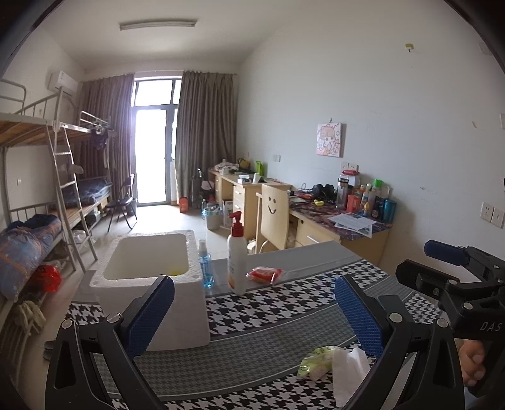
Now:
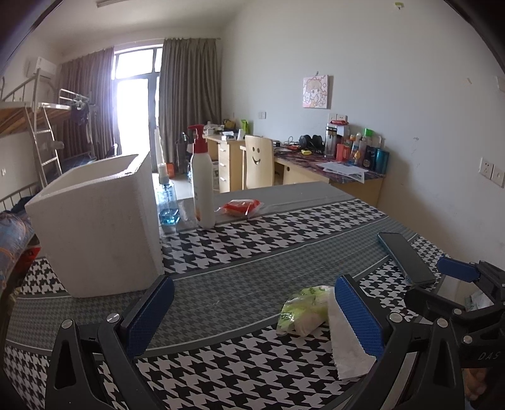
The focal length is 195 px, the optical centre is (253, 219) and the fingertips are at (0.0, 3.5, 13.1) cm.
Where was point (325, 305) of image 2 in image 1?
[330, 360]
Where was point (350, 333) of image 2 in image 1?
[347, 377]
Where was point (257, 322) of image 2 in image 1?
[283, 371]
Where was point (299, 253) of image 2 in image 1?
[313, 318]
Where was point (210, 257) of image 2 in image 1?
[245, 321]
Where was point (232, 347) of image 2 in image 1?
[267, 388]
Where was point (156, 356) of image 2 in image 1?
[212, 396]
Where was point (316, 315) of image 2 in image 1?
[324, 367]
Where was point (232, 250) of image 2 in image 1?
[262, 316]
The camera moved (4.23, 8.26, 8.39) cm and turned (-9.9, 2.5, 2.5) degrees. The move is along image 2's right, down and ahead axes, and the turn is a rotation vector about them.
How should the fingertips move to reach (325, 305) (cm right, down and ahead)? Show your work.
In image 1: (330, 360)
Lens distortion: too large to triangulate
Depth ≈ 19.0 cm
Right of the camera ≈ 7.9 cm
Down from the camera ≈ 9.5 cm
From the fingertips = (right, down, depth) − fingertips = (7.9, 9.5, 19.0) − (0.0, 3.5, 13.1) = (7.9, 6.0, 5.9) cm
Would the fingertips close on that exact spot? no
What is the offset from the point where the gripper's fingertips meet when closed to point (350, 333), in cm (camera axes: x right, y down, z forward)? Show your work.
In image 1: (347, 377)
Lens distortion: too large to triangulate
Depth ≈ 16.4 cm
Right of the camera ≈ 10.4 cm
Down from the camera ≈ 12.3 cm
From the fingertips = (right, down, depth) − fingertips = (10.4, 12.3, 16.4) − (0.0, 3.5, 13.1) = (10.4, 8.8, 3.3) cm
Would the fingertips close on that exact spot? no
